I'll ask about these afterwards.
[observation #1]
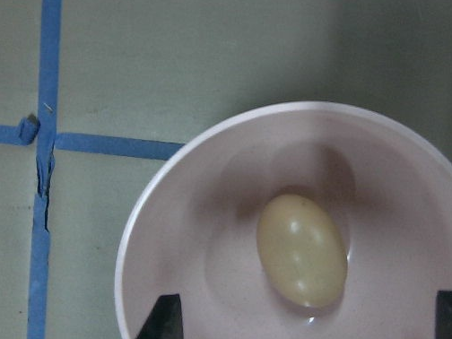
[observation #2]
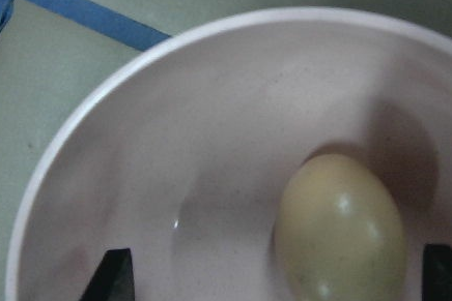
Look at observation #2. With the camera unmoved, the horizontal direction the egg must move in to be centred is left.
